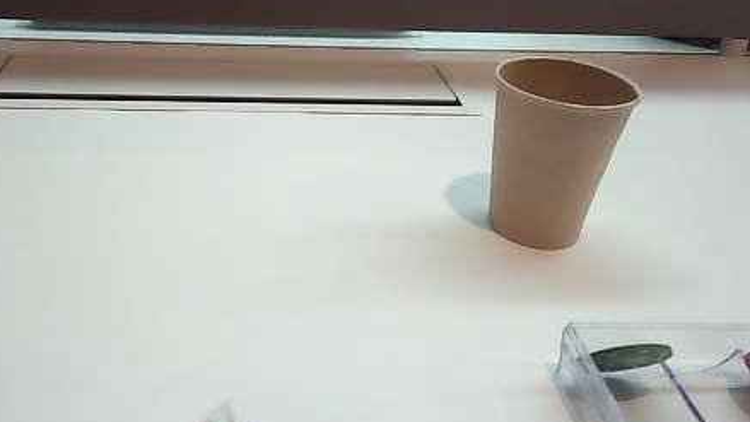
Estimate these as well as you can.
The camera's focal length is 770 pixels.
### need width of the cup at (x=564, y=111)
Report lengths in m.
0.059 m.

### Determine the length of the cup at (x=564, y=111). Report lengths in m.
0.106 m.

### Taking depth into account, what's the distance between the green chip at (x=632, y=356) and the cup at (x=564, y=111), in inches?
4.7 in.

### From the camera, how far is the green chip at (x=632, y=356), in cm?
32.7 cm.

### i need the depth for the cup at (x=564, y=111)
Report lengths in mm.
383 mm.

